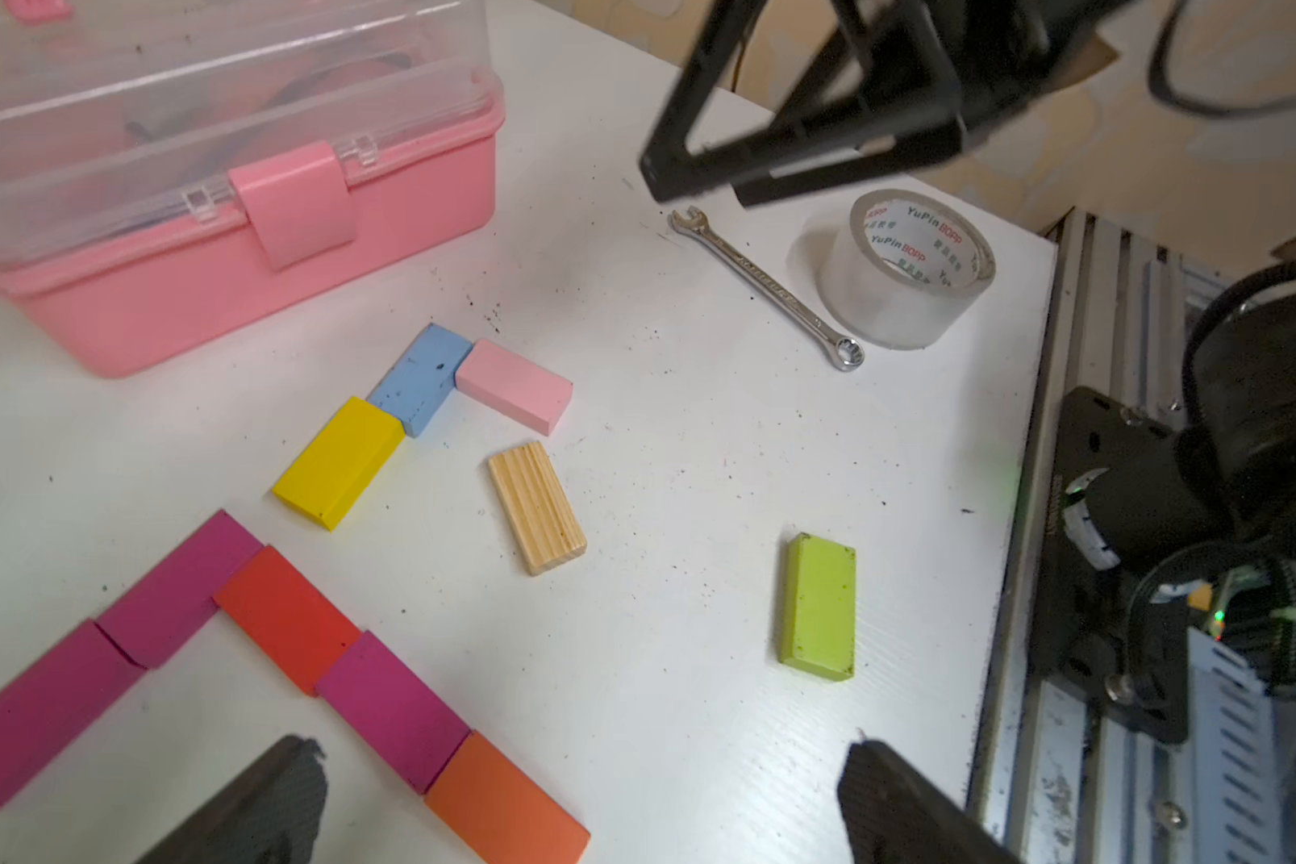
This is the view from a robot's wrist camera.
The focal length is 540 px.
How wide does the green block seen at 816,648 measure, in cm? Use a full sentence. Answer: The green block seen at 816,648 has a width of 3.3 cm.
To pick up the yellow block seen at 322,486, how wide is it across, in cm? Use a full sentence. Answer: From the image, the width of the yellow block seen at 322,486 is estimated at 3.4 cm.
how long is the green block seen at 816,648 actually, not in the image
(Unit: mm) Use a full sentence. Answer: Measured end to end, the green block seen at 816,648 is approximately 61 mm.
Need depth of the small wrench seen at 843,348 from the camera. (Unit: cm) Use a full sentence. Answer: The small wrench seen at 843,348 is at a depth of 34.7 cm.
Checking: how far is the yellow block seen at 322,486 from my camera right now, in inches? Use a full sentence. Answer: The range from the camera to the yellow block seen at 322,486 is 10.1 in.
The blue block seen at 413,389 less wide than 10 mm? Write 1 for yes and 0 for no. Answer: 0
